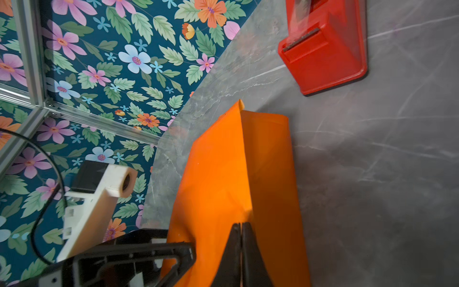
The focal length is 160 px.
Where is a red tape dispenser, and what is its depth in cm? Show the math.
Pixel: (322, 50)
Endpoints: (278, 47), (366, 47)
Span in the image = 366 − 278 = 88 px
Actual span ≈ 7.6 cm
Distance from the camera = focal length × actual span / span in the image = 160 × 7.6 / 88 = 13.8 cm
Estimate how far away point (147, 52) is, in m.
0.476
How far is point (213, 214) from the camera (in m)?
0.128
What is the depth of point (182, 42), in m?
0.460
